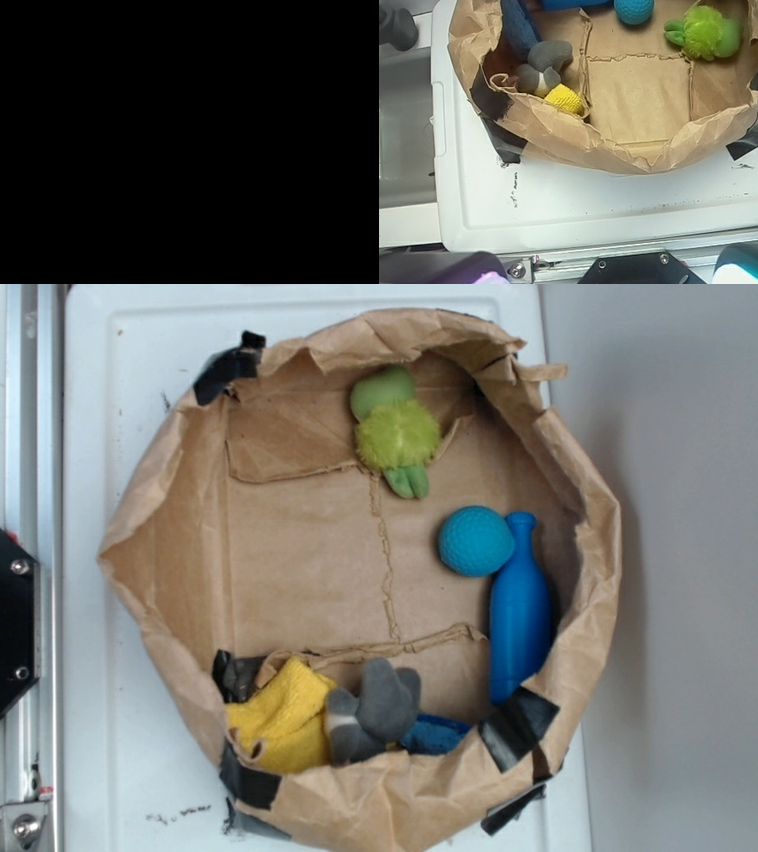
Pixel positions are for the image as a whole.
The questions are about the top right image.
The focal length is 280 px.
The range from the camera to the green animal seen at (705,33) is 10 inches.
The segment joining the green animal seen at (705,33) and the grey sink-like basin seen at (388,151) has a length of 16 inches.
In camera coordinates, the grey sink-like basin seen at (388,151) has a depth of 14 inches.
